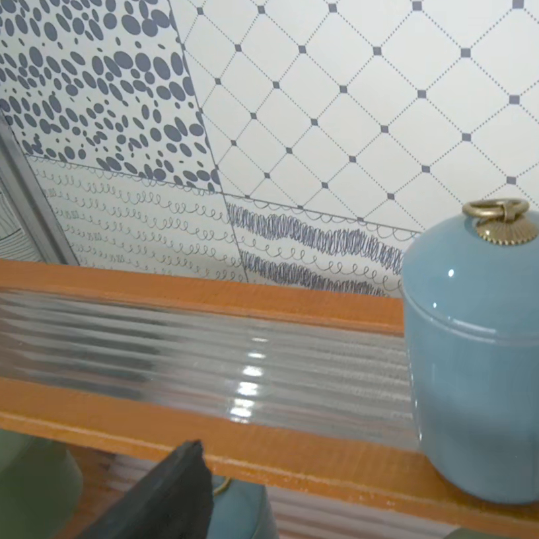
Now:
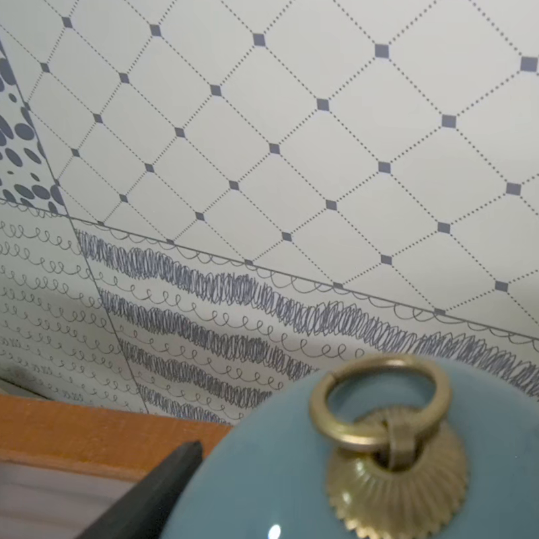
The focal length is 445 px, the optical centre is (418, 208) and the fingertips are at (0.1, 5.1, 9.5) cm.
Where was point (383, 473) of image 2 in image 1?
[501, 223]
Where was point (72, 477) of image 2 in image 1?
[289, 324]
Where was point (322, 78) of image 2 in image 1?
[422, 75]
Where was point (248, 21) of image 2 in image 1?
[370, 38]
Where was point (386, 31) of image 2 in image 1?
[469, 39]
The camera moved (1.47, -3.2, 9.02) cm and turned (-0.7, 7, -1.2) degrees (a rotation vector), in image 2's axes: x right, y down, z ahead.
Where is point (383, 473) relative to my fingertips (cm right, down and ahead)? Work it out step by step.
In image 1: (501, 223)
Lens distortion: small
With the camera's turn undone = (501, 223) rotated by (0.7, -7, 1.2) degrees = (445, 219)
Disparity in y = 219 - 473 = -254 px
Pixels from centre = 219 - 208 = 11 px
Depth = (focal length · move down - pixels from centre · move ahead) / disparity = (445 · (-3.2) - 11 · 9.02) / (-254) = (-1424 - 99.22) / (-254) = -1523.22 / (-254) = 6.0 cm
Right of the camera ≈ -0.5 cm
Down from the camera ≈ 3.3 cm
Offset = (right, down, depth) - fingertips = (-0.5, 3.3, 6.0) - (0.1, 5.1, 9.5) = (-0.6, -1.8, -3.5) cm
Is that point where the fingertips would close? no
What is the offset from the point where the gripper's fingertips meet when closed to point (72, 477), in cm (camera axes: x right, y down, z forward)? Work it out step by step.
In image 1: (289, 324)
Lens distortion: small
With the camera's turn undone = (289, 324) rotated by (0.7, -7, 1.2) degrees = (226, 320)
Disparity in y = 320 - 477 = -157 px
Pixels from centre = 320 - 208 = 112 px
Depth = (focal length · move down - pixels from centre · move ahead) / disparity = (445 · (-3.2) - 112 · 9.02) / (-157) = (-1424 - 1010.24) / (-157) = -2434.24 / (-157) = 15.5 cm
Right of the camera ≈ -12.1 cm
Down from the camera ≈ 8.8 cm
Offset = (right, down, depth) - fingertips = (-12.1, 8.8, 15.5) - (0.1, 5.1, 9.5) = (-12.2, 3.7, 6.0) cm
Is that point where the fingertips would close? no
